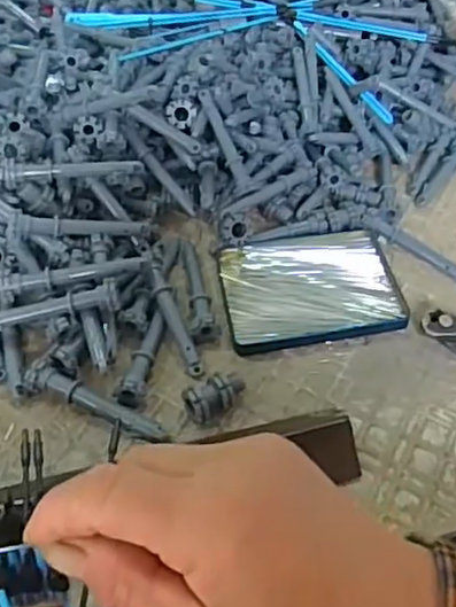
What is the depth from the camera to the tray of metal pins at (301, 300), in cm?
50.0
